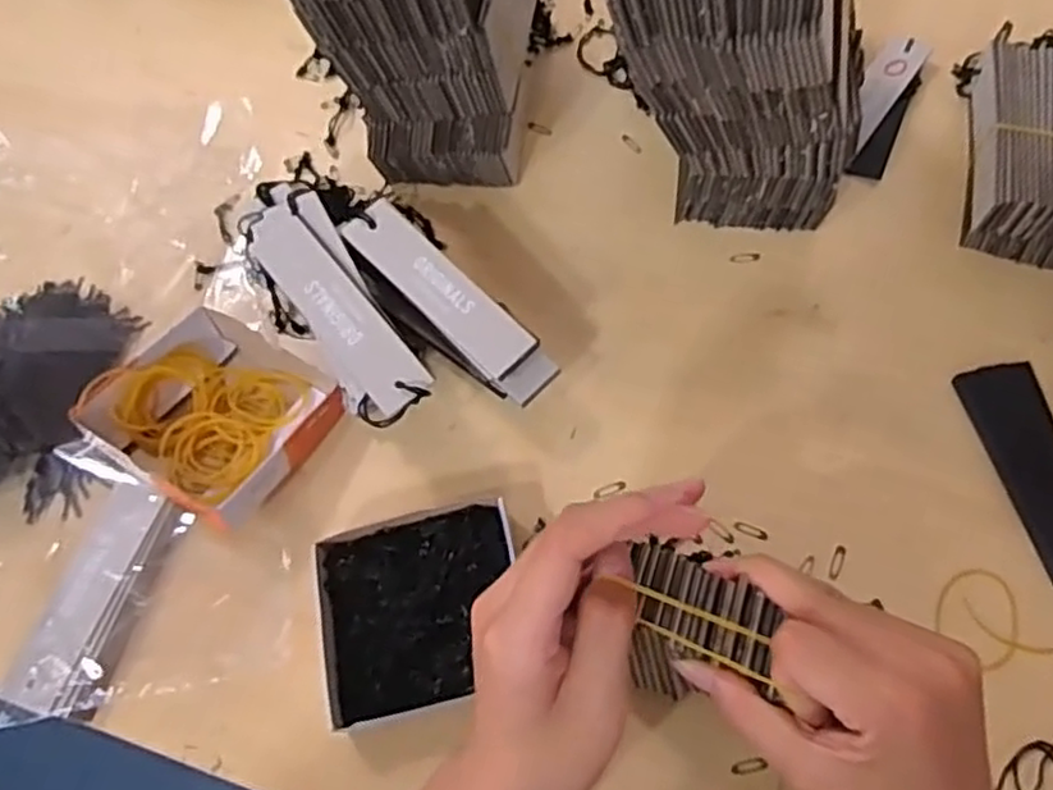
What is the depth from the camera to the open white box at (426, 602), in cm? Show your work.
Edge pixels: (416, 514), (416, 713)
Real span across the line of sight ≈ 10.5 cm
Span in the image = 713 - 514 = 199 px
Focal length ≈ 820 px
Depth = focal length · real span / span in the image = 820 · 10.5 / 199 = 43.3 cm
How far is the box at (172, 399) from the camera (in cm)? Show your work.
Edge pixels: (111, 369), (273, 496)
Real span across the line of sight ≈ 11.9 cm
Span in the image = √((273 - 111)² + (496 - 369)²) = 206 px
Depth = focal length · real span / span in the image = 820 · 11.9 / 206 = 47.4 cm
